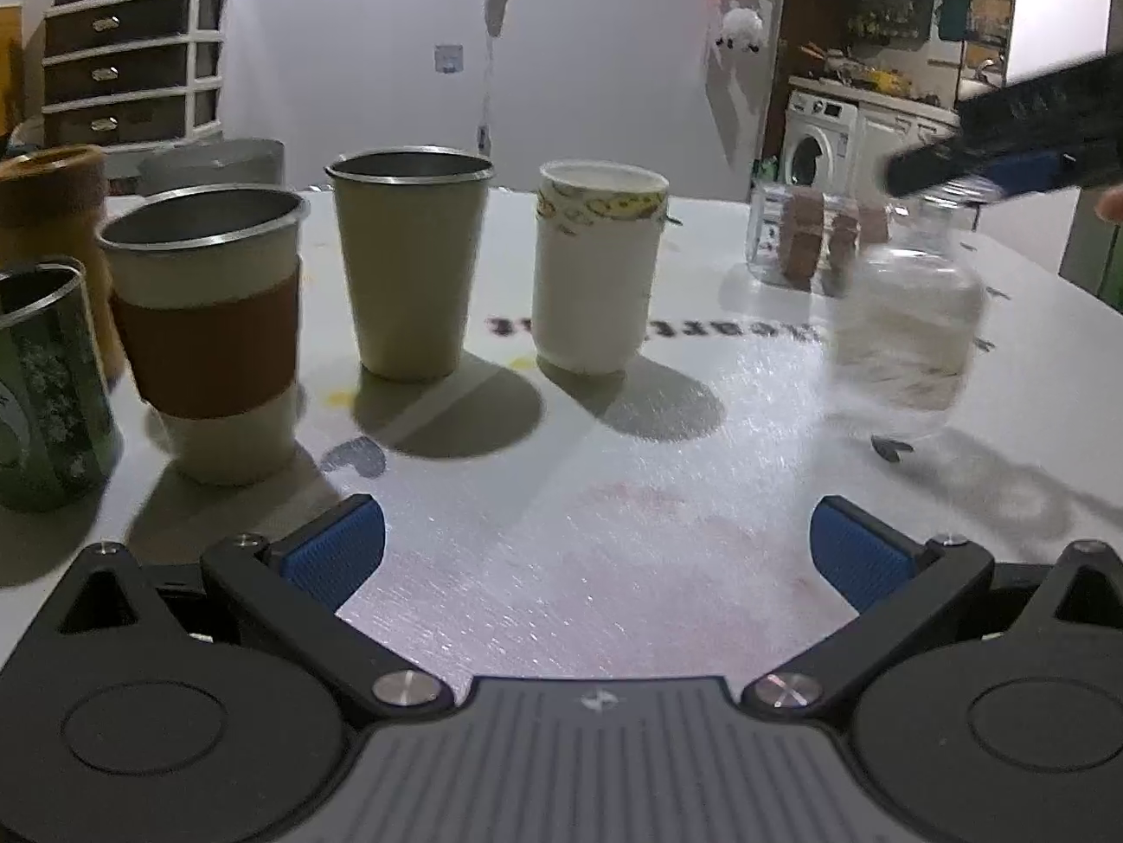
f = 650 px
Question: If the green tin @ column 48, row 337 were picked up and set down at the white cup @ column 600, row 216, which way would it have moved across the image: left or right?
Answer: Right

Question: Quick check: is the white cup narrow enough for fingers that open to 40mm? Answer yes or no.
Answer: No

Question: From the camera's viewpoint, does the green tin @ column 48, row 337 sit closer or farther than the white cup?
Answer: Closer

